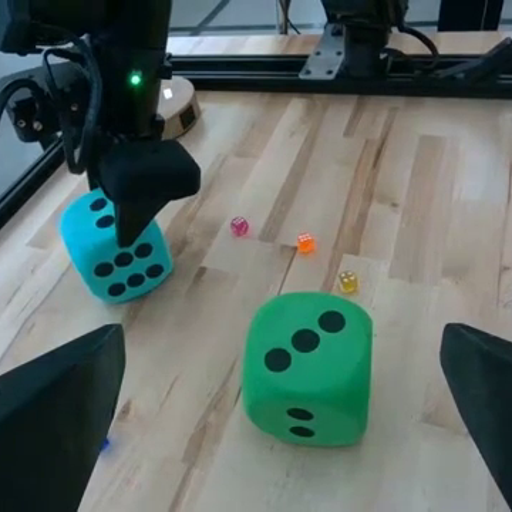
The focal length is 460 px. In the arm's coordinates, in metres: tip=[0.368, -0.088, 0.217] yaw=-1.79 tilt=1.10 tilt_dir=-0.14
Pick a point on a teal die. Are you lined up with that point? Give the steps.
Teal die: at (113, 245)
Spot straight below the gripper: below the image
Error right in the image: about -0.149 m
Error up in the image: about 0.210 m
Image right, in the arm's axes = (cos(yaw), sin(yaw)) = (cos(-1.79), sin(-1.79)) = (-0.217, -0.976)
Image up, in the arm's axes = (-sin(yaw), cos(yaw)) = (0.976, -0.217)
Move = error right * image right + error up * image up = -0.149 * (-0.217, -0.976) + 0.210 * (0.976, -0.217) = (0.237, 0.100) m
Goal = tip + move = (0.368, -0.088) + (0.237, 0.100) = (0.605, 0.012) m
Distance to move = sqrt(0.237^2 + 0.100^2) = 0.257 m
Lined up (within 0.02 m)? 0.257 >= 0.02, so no
